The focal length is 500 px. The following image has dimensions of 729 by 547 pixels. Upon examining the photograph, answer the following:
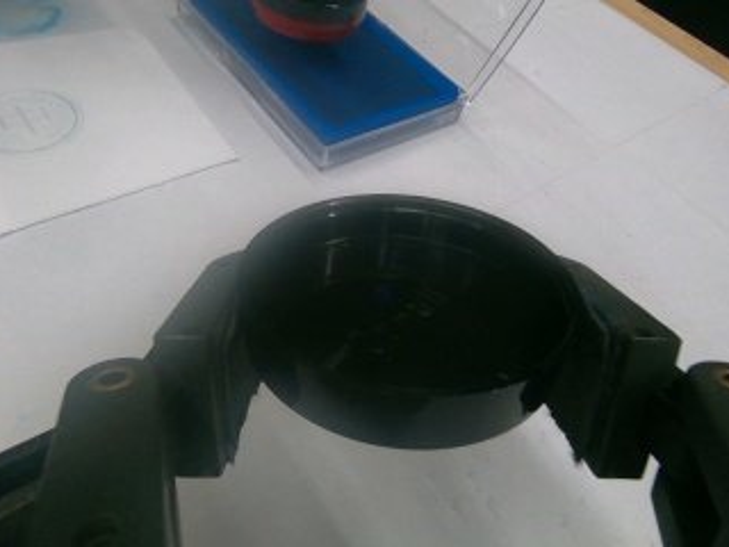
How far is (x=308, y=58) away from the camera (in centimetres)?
23.6

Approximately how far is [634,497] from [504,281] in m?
0.10

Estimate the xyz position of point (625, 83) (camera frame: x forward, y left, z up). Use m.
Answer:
(0.321, -0.168, 0.122)

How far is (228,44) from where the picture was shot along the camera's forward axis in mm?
232

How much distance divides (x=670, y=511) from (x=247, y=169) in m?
0.18

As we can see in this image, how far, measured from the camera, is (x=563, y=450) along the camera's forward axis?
0.16 meters

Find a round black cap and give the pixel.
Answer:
(399,297)

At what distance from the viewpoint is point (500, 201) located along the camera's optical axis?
0.745 ft

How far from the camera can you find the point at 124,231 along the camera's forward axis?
0.17 m

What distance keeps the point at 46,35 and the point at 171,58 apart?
0.190 feet

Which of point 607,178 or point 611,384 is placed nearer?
point 611,384

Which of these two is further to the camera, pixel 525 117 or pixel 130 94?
pixel 525 117

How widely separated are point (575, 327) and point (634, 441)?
1.9cm

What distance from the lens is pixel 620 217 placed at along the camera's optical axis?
0.24 metres

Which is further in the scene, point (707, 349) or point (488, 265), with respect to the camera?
point (707, 349)

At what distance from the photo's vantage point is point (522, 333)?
0.310ft

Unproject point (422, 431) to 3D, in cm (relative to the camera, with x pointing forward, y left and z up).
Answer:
(7.1, -0.8, -2.3)

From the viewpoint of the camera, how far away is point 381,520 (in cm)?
13.7
